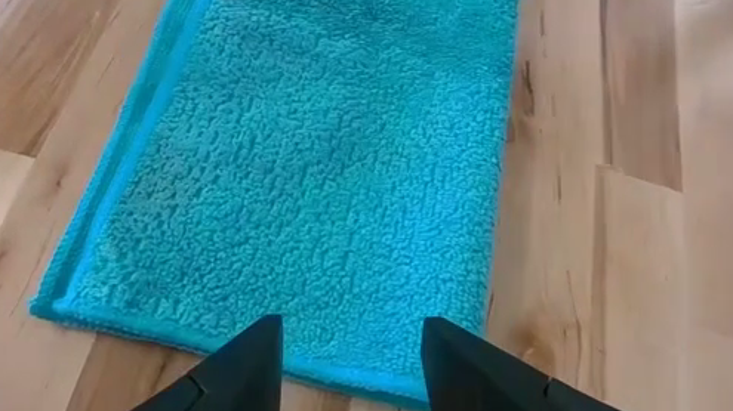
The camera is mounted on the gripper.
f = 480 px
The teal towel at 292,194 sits 9.0 centimeters from the gripper's fingertips.
